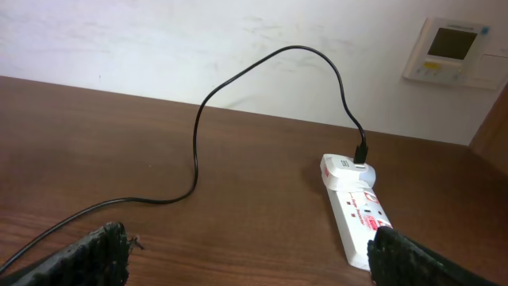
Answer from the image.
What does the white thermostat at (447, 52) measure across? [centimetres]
Close to 14.4 centimetres.
